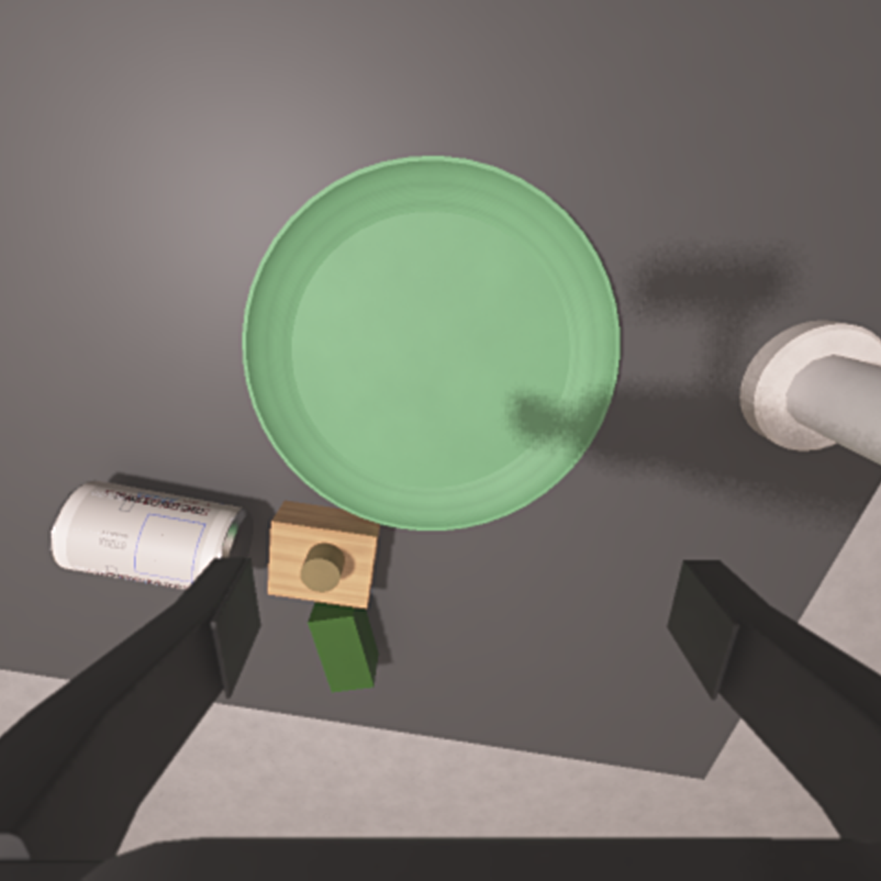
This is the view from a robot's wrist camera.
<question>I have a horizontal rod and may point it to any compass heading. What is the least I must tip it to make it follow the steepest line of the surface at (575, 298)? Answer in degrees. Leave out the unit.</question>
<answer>27</answer>
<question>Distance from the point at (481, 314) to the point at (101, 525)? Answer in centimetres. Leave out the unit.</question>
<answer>30.0</answer>
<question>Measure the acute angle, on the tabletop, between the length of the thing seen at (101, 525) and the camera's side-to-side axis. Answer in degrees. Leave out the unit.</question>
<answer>12</answer>
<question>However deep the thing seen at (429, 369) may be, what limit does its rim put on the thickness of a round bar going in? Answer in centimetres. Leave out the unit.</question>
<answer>24.9</answer>
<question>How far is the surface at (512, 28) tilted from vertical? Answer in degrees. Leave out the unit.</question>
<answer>90</answer>
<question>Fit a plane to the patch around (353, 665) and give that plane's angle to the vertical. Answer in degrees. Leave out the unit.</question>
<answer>90</answer>
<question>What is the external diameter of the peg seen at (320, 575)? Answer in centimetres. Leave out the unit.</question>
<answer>3.0</answer>
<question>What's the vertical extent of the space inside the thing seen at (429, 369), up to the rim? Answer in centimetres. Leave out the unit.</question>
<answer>1.7</answer>
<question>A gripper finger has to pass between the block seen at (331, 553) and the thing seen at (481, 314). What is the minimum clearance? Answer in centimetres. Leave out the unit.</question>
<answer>0.5</answer>
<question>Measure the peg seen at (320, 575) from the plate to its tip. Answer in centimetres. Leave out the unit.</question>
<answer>2.1</answer>
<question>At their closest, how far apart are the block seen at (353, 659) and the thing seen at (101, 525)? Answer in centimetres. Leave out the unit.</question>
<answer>6.4</answer>
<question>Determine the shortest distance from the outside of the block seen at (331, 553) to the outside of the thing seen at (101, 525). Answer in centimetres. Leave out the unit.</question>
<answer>2.1</answer>
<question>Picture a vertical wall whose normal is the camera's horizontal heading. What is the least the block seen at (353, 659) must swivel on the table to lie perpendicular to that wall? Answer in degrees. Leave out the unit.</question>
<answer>9</answer>
